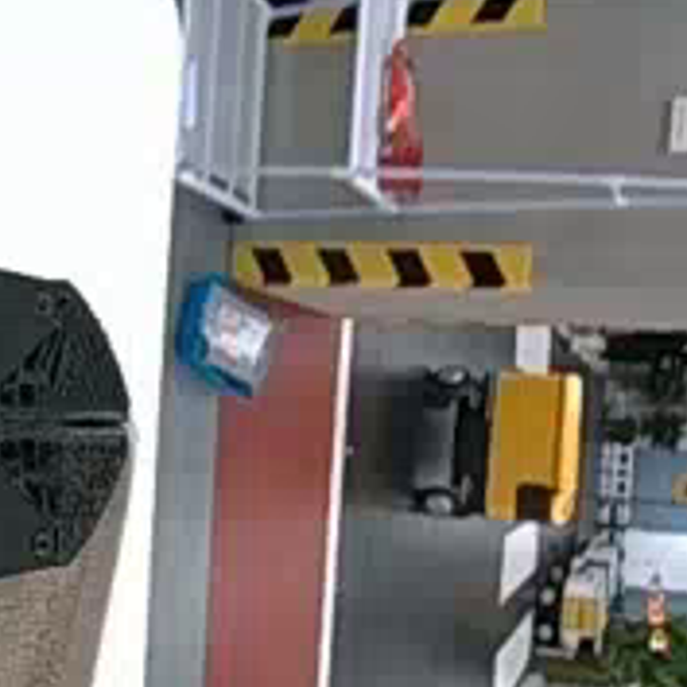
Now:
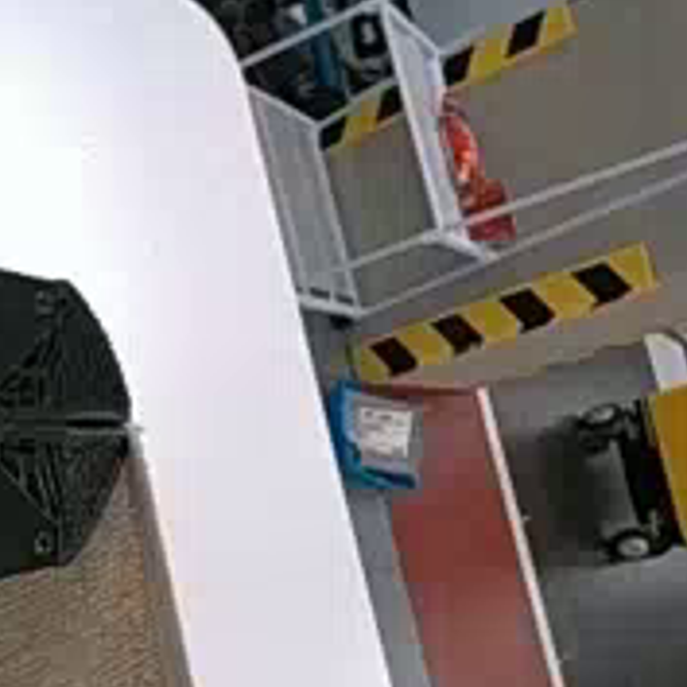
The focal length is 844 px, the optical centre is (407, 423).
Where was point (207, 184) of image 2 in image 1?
[113, 153]
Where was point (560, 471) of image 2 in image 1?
[397, 416]
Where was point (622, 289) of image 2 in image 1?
[499, 281]
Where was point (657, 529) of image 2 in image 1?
[465, 495]
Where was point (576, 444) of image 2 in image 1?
[420, 395]
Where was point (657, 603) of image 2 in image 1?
[445, 558]
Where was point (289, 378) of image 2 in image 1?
[135, 341]
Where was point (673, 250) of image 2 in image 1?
[553, 267]
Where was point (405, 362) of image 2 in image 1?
[281, 275]
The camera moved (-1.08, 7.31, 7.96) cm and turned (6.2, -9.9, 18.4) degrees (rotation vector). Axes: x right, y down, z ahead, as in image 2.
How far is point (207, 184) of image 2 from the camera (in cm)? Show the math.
Match in image 1: (113, 153)
Lens distortion: small
Corrected for the turn = (113, 153) rotated by (-6.2, 9.9, -18.4) degrees = (221, 336)
Shift in y = 336 - 184 = 152 px
Pixels from centre = 336 - 423 = -87 px
Depth = (focal length * move down - pixels from centre * move ahead) / shift = (844 * 7.31 - (-87) * 7.96) / 152 = (6169.64 - (-692.52)) / 152 = 6862.16 / 152 = 45.1 cm
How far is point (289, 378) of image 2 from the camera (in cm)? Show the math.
Match in image 1: (135, 341)
Lens distortion: small
Corrected for the turn = (135, 341) rotated by (-6.2, 9.9, -18.4) degrees = (290, 496)
Shift in y = 496 - 378 = 118 px
Pixels from centre = 496 - 423 = 73 px
Depth = (focal length * move down - pixels from centre * move ahead) / shift = (844 * 7.31 - 73 * 7.96) / 118 = (6169.64 - 581.08) / 118 = 5588.56 / 118 = 47.4 cm
